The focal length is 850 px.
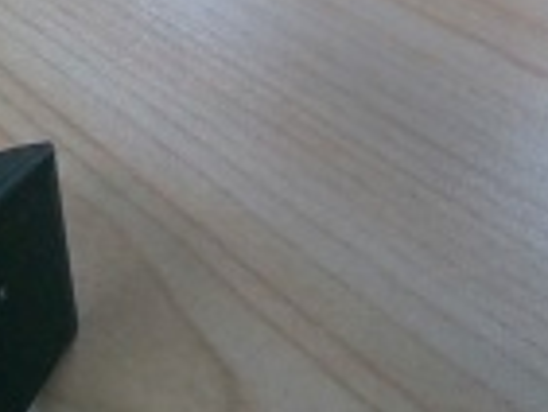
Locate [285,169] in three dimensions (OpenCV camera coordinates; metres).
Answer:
(0.002, -0.005, 0.111)

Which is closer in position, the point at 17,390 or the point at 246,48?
the point at 17,390

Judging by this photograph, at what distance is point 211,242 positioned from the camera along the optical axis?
109 millimetres

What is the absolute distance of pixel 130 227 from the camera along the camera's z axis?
11.1cm

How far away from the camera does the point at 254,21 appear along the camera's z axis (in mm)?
119

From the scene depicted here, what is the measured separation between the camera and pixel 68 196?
11.3 centimetres

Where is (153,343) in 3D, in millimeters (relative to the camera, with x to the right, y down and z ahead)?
(-14, 16, 105)

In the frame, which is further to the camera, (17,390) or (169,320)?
(169,320)

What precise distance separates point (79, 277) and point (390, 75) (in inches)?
1.86

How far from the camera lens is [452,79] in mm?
112

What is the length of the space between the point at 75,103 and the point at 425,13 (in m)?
0.05

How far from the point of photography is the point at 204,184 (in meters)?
0.11

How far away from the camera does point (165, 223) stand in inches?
4.34

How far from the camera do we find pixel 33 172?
0.265 ft

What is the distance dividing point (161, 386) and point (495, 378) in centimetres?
3.9

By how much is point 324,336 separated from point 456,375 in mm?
16

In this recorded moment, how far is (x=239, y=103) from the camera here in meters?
0.12

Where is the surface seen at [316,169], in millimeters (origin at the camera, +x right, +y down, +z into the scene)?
(6, -5, 110)
